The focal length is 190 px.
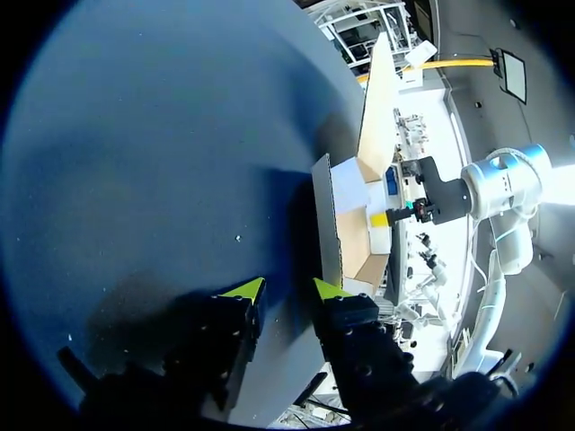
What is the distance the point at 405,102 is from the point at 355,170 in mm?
5303

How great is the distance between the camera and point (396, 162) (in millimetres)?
3765

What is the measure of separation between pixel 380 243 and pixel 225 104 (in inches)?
12.88

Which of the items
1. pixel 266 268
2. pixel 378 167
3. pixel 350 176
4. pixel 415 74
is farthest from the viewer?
pixel 415 74

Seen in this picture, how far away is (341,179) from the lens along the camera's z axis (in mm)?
157

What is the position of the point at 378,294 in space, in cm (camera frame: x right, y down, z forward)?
(72.2, 67.4, 130.0)

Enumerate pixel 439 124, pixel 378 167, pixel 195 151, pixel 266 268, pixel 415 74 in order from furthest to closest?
1. pixel 439 124
2. pixel 415 74
3. pixel 378 167
4. pixel 266 268
5. pixel 195 151

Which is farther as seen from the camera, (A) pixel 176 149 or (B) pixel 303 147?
(B) pixel 303 147

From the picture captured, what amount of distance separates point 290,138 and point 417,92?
199.77 inches

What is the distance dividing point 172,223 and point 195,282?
29 mm

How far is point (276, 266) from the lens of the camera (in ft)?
0.396

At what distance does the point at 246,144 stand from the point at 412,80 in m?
4.840

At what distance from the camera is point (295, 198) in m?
0.146

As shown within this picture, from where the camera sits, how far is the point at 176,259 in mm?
70

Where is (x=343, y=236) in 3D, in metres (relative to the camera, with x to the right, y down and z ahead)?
(0.065, 0.031, 0.219)

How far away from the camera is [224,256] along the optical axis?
3.56 inches

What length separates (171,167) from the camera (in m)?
0.071

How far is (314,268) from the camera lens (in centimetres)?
15.9

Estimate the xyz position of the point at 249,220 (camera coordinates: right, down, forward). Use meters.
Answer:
(-0.023, 0.006, 0.107)

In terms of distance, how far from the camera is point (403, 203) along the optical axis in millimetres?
3753

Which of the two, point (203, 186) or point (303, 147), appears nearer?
point (203, 186)

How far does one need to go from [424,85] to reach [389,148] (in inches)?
199.09

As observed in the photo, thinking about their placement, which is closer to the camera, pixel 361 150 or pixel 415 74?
pixel 361 150
